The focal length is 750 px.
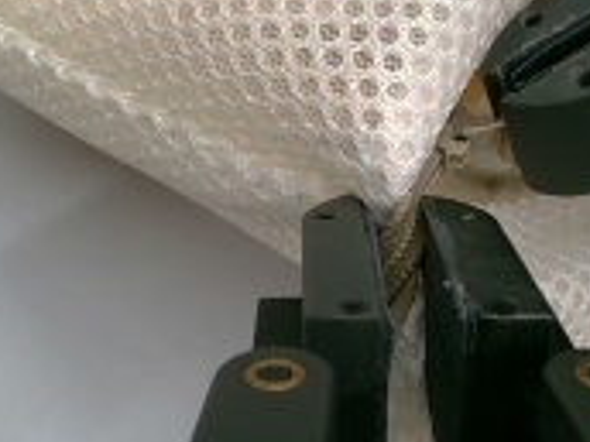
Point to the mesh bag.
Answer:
(279, 29)

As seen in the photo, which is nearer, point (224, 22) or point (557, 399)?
point (557, 399)

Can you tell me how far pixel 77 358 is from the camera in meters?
0.16

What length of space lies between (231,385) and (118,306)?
104mm

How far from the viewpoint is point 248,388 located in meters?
0.07

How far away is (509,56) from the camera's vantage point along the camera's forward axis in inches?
4.37

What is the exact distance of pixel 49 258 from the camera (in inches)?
6.67

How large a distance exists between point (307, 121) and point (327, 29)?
0.01 metres

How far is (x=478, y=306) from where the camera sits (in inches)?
3.09

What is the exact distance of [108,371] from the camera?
162 mm

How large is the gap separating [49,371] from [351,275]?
96mm

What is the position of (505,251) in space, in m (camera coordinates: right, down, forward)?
(0.026, 0.004, 0.092)

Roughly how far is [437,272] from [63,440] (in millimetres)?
98

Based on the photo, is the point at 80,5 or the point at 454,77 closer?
the point at 454,77

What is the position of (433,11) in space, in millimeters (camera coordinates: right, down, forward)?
(20, -30, 106)

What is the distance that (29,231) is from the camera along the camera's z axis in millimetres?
171

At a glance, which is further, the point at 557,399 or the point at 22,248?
the point at 22,248

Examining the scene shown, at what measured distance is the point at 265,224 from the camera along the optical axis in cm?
13.2
